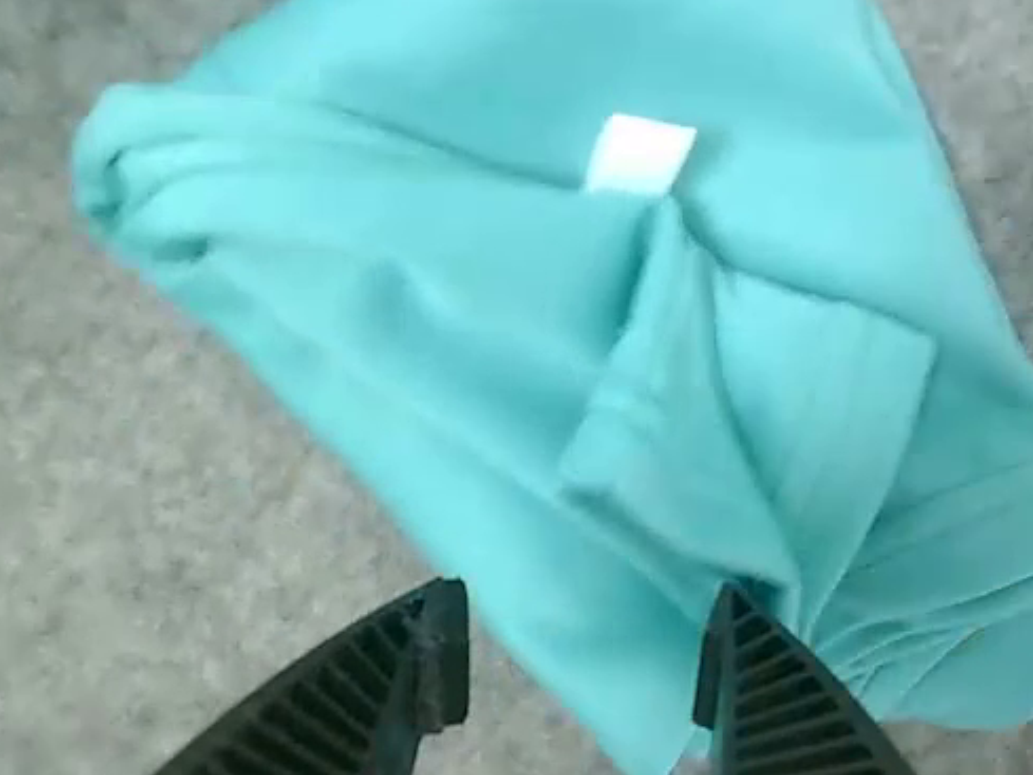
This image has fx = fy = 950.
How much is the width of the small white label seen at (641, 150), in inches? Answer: About 0.6 in
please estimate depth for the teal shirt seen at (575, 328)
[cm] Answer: About 14.9 cm
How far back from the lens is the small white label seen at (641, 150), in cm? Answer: About 16.4 cm
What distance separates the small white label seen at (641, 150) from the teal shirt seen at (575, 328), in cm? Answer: About 3.7 cm
